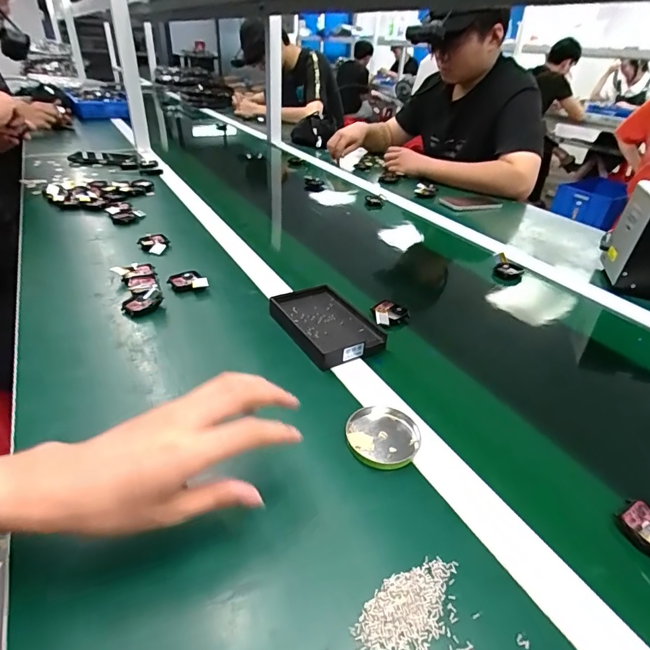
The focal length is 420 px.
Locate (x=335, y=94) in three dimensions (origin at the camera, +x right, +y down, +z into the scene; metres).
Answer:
(0.041, -0.912, 1.659)

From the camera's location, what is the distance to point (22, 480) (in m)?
0.248

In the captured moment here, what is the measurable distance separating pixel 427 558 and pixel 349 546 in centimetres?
5.5

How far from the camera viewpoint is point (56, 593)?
0.890ft

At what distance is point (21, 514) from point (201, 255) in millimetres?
476

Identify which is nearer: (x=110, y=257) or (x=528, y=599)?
(x=528, y=599)

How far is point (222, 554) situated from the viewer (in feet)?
0.978

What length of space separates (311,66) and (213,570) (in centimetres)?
199.8

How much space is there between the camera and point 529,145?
1060 mm

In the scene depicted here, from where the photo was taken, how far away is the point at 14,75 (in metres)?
1.538

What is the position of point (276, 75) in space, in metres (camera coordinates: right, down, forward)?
(-0.154, -0.800, 1.343)

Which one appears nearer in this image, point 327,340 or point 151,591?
point 151,591

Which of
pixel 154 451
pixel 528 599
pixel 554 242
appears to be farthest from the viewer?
pixel 554 242

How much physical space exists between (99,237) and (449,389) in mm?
630

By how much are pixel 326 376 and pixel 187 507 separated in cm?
21.8

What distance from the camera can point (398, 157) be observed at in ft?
3.844

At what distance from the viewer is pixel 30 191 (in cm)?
90.1

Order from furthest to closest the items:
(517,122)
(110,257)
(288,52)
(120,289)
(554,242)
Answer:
(288,52) → (517,122) → (554,242) → (110,257) → (120,289)

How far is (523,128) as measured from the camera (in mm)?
1056

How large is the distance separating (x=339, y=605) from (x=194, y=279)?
445mm

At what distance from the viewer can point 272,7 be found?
46.17 inches

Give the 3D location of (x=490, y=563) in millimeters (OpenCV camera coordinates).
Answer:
(117, 170, 298)

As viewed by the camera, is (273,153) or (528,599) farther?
(273,153)
